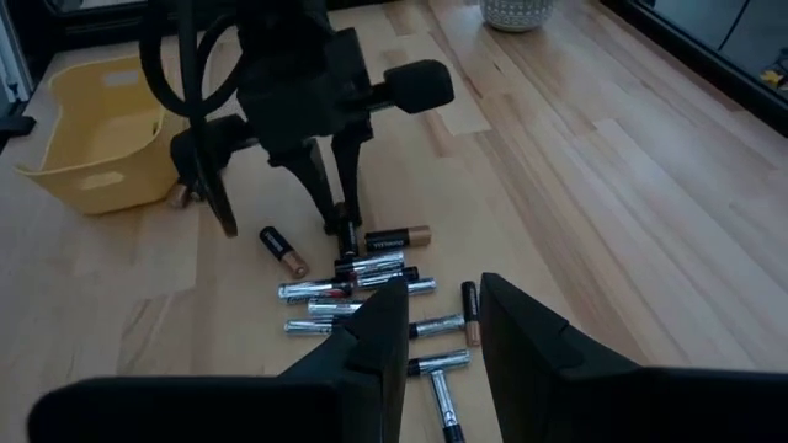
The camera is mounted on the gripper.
Q1. In 3D, how far are the fingertips from the Duracell battery at column 272, row 239?
A1. About 21.3 cm.

Q2. In 3D, how far are the fingertips from the small dark cylindrical battery at column 469, row 287?
A2. About 16.8 cm.

